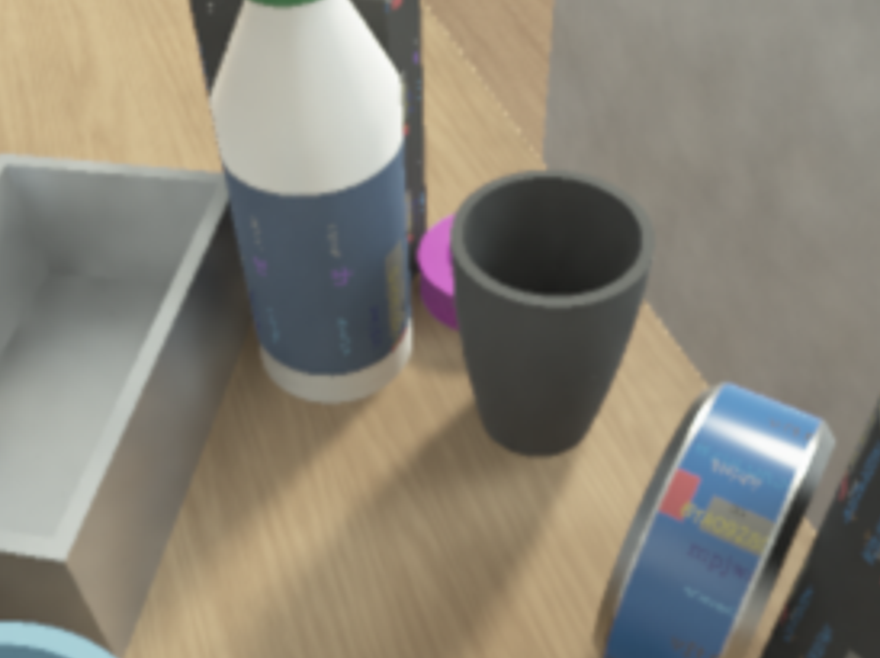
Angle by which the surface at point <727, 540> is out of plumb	60 degrees
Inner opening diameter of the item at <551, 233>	5.3 cm
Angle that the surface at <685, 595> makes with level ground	52 degrees
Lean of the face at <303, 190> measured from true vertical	0 degrees
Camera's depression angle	48 degrees
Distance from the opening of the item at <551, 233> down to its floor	8.0 cm
